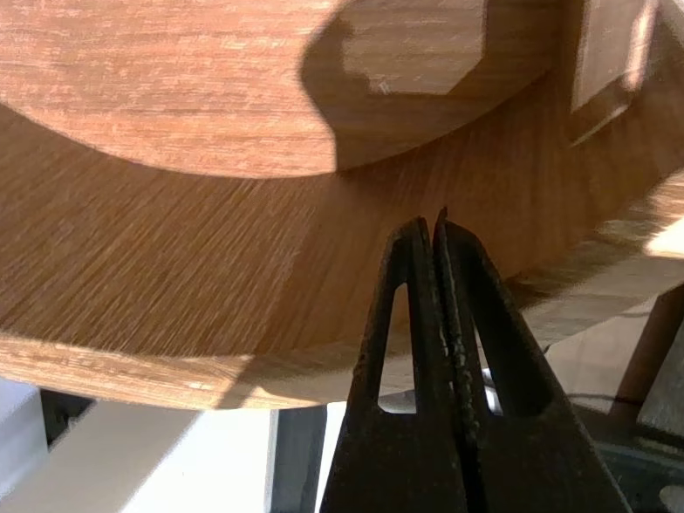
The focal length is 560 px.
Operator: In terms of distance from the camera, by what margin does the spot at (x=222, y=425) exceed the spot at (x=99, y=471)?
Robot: 2.4 in
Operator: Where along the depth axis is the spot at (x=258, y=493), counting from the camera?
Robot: 13.6 in
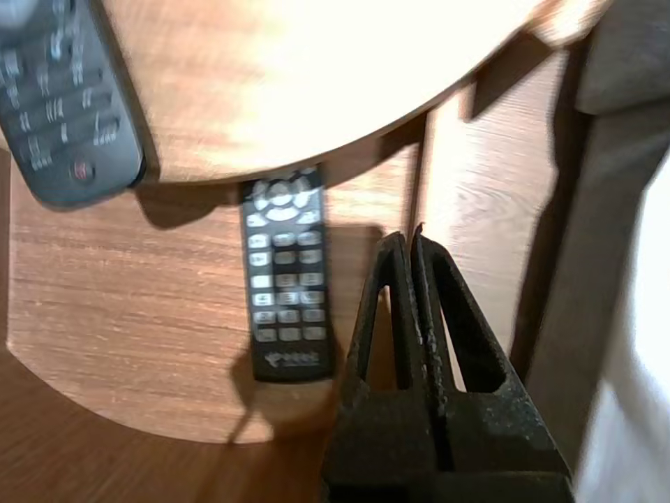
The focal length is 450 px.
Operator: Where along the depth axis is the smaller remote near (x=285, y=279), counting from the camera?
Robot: 11.0 in
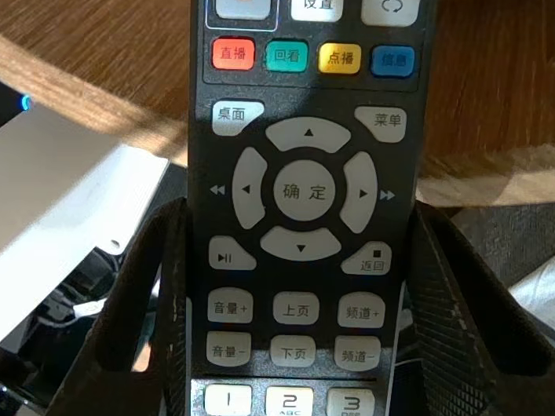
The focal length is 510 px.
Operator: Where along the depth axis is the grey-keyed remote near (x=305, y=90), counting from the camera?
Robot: 3.9 in
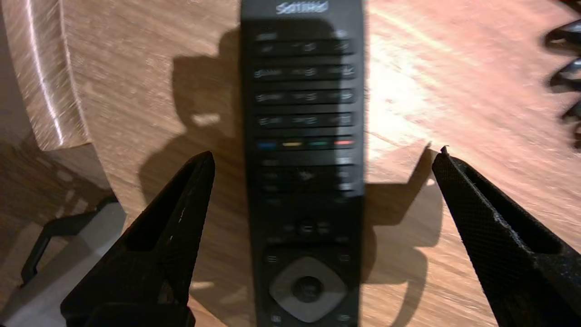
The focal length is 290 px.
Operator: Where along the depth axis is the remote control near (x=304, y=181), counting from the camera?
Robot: 4.5 in
